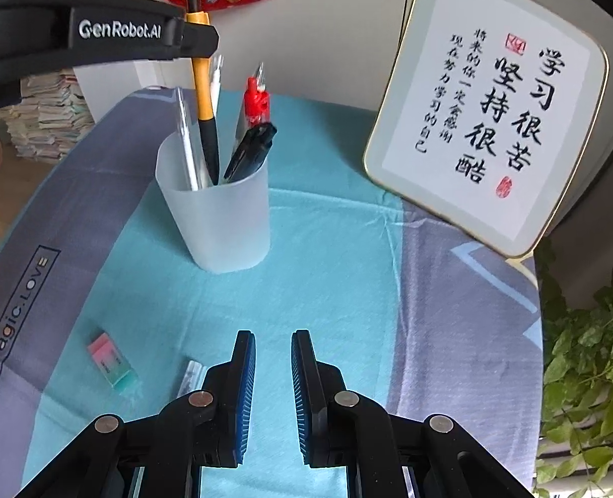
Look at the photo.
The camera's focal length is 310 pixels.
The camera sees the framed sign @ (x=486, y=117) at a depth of 22.1 centimetres.
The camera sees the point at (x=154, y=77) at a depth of 60.3 centimetres.
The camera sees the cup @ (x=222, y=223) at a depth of 19.0 centimetres.
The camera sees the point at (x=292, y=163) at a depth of 31.0 centimetres.
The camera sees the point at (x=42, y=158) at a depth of 104.9 centimetres.
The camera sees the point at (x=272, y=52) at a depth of 52.1 centimetres.
